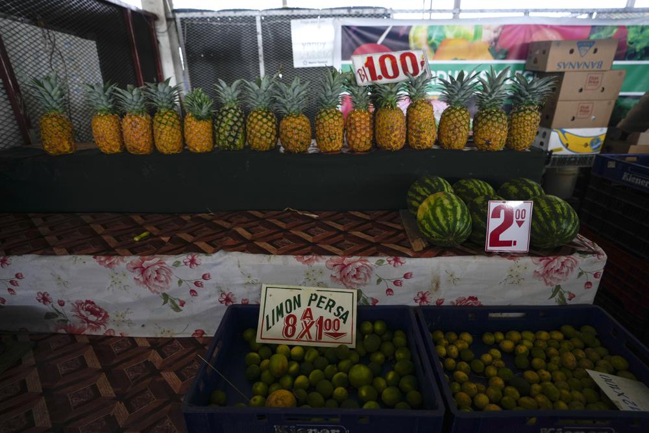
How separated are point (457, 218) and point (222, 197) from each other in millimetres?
1564

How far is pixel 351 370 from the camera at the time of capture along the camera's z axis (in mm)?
1456

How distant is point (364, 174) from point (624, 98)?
5.53m

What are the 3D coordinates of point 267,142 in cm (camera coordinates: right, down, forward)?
(-37, -48, 219)

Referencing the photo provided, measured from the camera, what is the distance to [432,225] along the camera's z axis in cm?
177

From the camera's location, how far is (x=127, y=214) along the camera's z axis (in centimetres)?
245

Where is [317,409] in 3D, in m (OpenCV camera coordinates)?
(-0.03, 0.68, 1.18)

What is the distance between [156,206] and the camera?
243cm

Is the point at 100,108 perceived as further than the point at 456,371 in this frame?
Yes

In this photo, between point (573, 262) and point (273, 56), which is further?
point (273, 56)

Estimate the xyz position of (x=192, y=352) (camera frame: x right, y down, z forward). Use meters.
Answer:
(-0.77, 0.79, 1.96)

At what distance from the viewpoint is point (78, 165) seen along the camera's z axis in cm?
228

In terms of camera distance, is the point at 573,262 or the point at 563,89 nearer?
the point at 573,262

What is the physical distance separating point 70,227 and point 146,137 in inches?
31.5

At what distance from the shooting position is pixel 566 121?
4879 mm

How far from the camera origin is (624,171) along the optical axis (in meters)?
2.42

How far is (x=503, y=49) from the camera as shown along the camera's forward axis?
5.23 metres

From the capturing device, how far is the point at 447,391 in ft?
4.15

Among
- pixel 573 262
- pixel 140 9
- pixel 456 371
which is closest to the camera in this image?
pixel 456 371

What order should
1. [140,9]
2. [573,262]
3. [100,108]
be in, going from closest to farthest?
1. [573,262]
2. [100,108]
3. [140,9]

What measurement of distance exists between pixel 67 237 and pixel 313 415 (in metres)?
1.89

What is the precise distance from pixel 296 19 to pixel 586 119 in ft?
14.9

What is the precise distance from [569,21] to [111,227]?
6.60m
